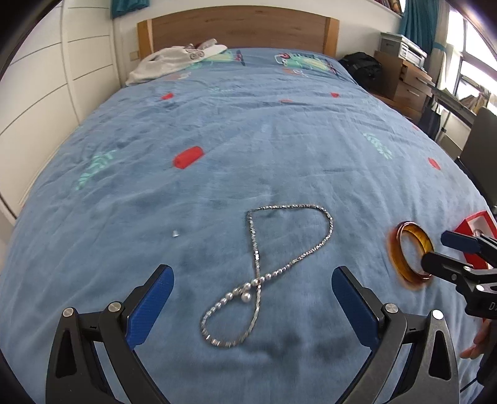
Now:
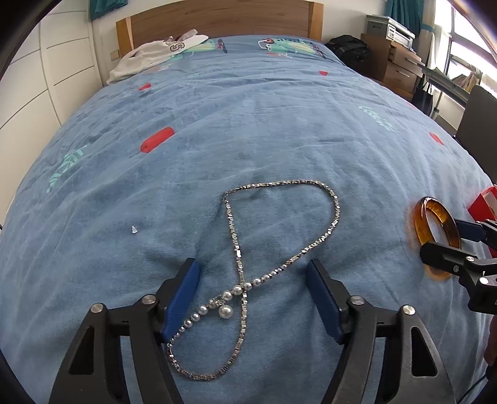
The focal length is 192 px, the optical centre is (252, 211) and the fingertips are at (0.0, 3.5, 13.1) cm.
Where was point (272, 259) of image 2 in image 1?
[280, 261]
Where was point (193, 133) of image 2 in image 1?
[220, 156]
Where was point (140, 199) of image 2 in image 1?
[178, 210]
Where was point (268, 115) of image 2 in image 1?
[283, 143]
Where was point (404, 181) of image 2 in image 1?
[390, 207]
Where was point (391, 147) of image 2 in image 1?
[385, 176]
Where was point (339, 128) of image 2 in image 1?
[341, 158]
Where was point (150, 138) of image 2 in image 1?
[182, 155]
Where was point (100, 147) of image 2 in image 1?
[131, 155]
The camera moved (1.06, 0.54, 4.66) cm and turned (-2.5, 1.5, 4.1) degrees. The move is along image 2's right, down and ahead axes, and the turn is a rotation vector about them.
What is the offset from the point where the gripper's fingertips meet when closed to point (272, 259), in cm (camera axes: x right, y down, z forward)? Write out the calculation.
Same point in image 1: (280, 261)
Lens distortion: small
With the camera's turn undone = (280, 261) rotated by (2.5, -1.5, -4.1) degrees = (278, 250)
Disparity in y = 250 - 259 = -9 px, too small to triangulate
Depth ≈ 10.9 cm
Right of the camera = (x - centre x) * depth / focal length = (272 - 252) * 10.9 / 192 = 1.1 cm
Down from the camera = (y - centre y) * depth / focal length = (259 - 211) * 10.9 / 192 = 2.7 cm
From the fingertips = (right, down, depth) - fingertips = (1.1, 2.7, 10.9) - (0.0, 3.5, 13.1) = (1.1, -0.8, -2.2) cm
Would the fingertips close on that exact spot? maybe
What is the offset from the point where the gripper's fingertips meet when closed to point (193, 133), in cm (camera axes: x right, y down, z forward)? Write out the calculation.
Same point in image 1: (220, 156)
Lens distortion: too large to triangulate
Depth ≈ 19.2 cm
Right of the camera ≈ -6.5 cm
Down from the camera ≈ -8.6 cm
From the fingertips = (right, down, depth) - fingertips = (-6.5, -8.6, 19.2) - (0.0, 3.5, 13.1) = (-6.5, -12.1, 6.1) cm
Would the fingertips close on that exact spot? no
